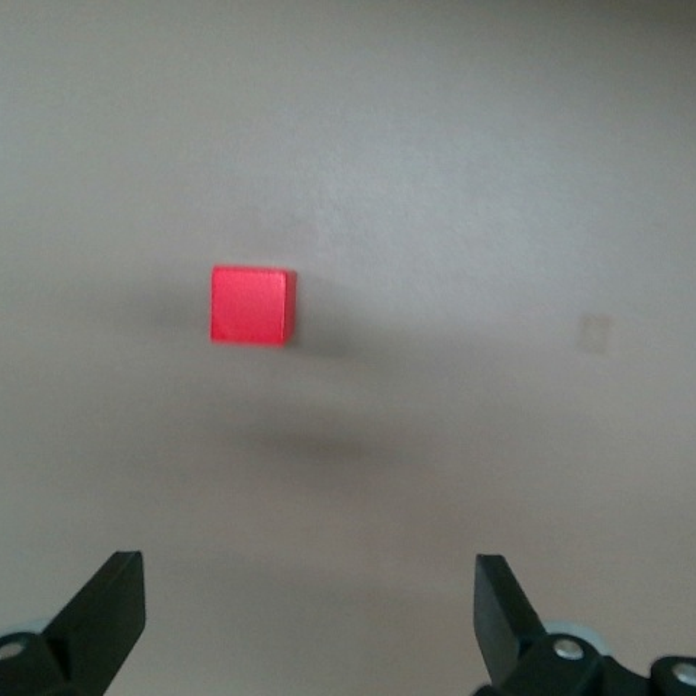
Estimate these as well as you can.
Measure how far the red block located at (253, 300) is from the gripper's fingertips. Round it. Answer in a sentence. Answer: Measured at the fingertips, my distance to the red block located at (253, 300) is 23 centimetres.
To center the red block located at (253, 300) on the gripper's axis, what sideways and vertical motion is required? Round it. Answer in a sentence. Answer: Aligning the claw with the red block located at (253, 300) in the end effector's frame takes 5 centimetres left and 8 centimetres up.
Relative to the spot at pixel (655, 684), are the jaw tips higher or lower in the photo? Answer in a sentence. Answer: The jaw tips are higher in the photo.
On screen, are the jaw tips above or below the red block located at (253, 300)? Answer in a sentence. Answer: The jaw tips appear below the red block located at (253, 300) in the image.
